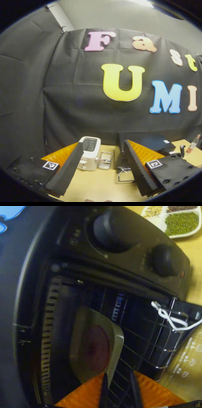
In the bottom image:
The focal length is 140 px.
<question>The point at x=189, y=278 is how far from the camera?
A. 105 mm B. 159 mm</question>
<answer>B.</answer>
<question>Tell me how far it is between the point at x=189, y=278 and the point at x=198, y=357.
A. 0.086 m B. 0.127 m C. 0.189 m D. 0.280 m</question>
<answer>B.</answer>
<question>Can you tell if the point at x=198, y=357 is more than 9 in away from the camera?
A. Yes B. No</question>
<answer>B.</answer>
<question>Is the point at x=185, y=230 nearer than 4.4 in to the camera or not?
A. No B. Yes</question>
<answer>A.</answer>
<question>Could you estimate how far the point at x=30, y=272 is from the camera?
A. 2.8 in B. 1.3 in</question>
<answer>A.</answer>
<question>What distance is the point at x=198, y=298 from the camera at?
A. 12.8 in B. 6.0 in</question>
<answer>B.</answer>
